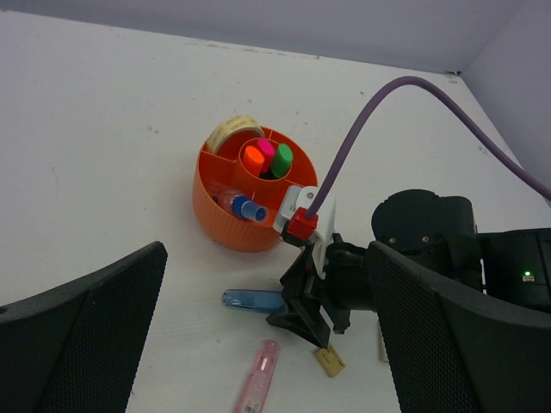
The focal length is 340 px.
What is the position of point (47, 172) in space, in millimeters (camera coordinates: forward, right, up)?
(414, -291, 46)

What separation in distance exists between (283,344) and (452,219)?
255mm

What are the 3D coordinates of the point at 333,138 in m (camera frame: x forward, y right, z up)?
(0.613, 0.096, 0.130)

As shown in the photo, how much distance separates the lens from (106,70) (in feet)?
1.731

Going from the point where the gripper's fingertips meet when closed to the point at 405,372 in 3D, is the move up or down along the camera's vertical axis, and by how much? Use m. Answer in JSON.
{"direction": "down", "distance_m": 0.028}

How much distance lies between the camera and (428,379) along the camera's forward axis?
9.0cm

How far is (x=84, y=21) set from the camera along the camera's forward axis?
58.4 cm

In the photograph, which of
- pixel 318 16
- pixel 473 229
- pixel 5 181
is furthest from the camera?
pixel 318 16

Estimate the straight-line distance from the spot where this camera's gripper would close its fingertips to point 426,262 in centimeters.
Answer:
14.1

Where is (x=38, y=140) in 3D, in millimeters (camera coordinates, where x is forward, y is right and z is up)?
(432, -316, 89)

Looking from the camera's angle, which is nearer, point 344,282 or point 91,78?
point 344,282

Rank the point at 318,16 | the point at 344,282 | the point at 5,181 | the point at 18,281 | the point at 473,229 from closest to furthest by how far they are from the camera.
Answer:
1. the point at 473,229
2. the point at 344,282
3. the point at 18,281
4. the point at 5,181
5. the point at 318,16

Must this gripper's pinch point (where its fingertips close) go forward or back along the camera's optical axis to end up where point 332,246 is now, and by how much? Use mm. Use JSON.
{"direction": "forward", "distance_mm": 175}

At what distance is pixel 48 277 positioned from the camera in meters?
0.356

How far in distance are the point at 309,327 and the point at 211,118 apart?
1.215 ft

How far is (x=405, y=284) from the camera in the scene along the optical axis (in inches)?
4.15

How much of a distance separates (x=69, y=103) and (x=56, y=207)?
6.82 inches

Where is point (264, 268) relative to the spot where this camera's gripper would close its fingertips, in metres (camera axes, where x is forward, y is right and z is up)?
(0.293, -0.013, -0.053)

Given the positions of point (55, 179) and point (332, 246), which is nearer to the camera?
point (332, 246)

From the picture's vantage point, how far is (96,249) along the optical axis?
386 mm

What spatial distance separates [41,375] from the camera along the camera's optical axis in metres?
0.072

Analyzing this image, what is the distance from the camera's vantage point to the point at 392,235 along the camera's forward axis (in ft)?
0.791

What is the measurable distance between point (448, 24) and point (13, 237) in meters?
0.935

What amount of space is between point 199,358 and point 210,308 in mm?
55

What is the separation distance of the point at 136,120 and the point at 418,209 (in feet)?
1.394

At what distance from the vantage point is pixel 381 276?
0.425ft

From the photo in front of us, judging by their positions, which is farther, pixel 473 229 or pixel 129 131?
pixel 129 131
